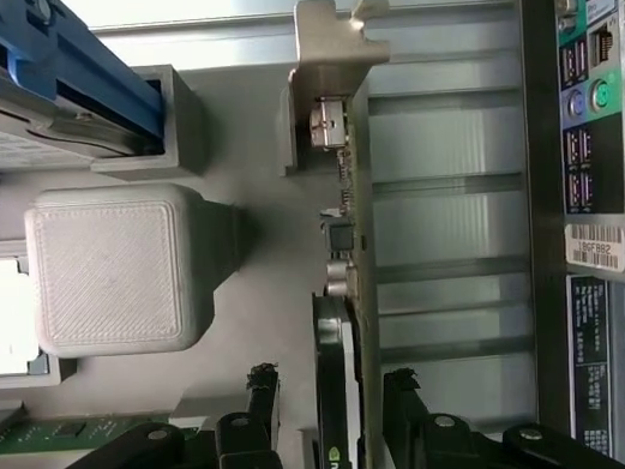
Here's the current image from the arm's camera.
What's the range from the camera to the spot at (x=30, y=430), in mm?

206 mm

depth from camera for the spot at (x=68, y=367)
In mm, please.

211 mm

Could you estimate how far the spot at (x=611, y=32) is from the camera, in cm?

17.3 cm

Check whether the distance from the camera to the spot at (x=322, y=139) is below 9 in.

yes

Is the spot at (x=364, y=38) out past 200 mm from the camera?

no

